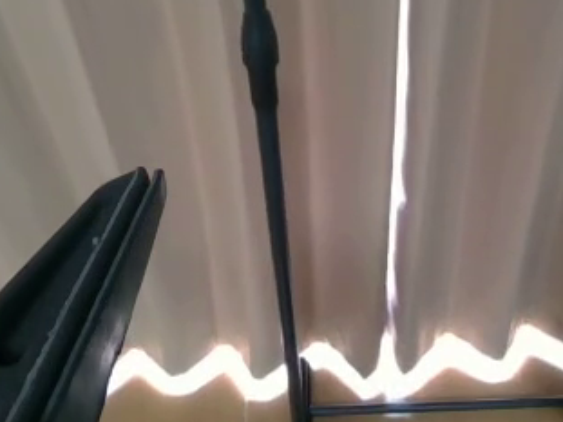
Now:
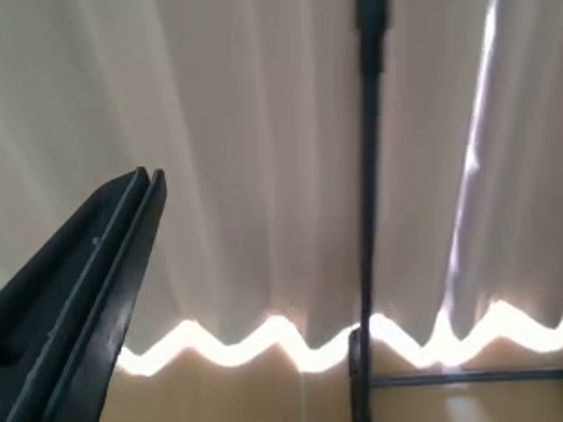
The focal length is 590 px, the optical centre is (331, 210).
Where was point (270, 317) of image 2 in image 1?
[216, 347]
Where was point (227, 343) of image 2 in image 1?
[172, 373]
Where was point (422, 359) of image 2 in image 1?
[368, 390]
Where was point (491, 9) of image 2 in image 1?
[402, 47]
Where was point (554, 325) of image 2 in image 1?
[500, 355]
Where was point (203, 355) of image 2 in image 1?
[150, 385]
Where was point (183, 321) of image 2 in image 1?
[131, 350]
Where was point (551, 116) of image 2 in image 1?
[472, 149]
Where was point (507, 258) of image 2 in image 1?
[445, 288]
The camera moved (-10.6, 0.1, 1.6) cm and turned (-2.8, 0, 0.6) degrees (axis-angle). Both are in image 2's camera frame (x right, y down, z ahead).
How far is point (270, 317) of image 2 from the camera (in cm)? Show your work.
In image 1: (216, 347)
Lens distortion: small
Without the rotation = (216, 347) rotated by (2.8, 0, -0.6) degrees = (218, 318)
Parallax in x = 218 - 270 = -52 px
Pixels from centre = 218 - 331 = -113 px
Depth = (focal length * move right - pixels from centre * move ahead) / parallax = (590 * (-10.6) - (-113) * 1.6) / (-52) = (-6254 - (-180.8)) / (-52) = -6073.2 / (-52) = 116.8 cm
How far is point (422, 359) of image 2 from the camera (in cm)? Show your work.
In image 1: (368, 390)
Lens distortion: small
Without the rotation = (368, 390) rotated by (2.8, 0, -0.6) degrees = (369, 359)
Parallax in x = 369 - 422 = -53 px
Pixels from centre = 369 - 331 = 38 px
Depth = (focal length * move right - pixels from centre * move ahead) / parallax = (590 * (-10.6) - 38 * 1.6) / (-53) = (-6254 - 60.8) / (-53) = -6314.8 / (-53) = 119.1 cm
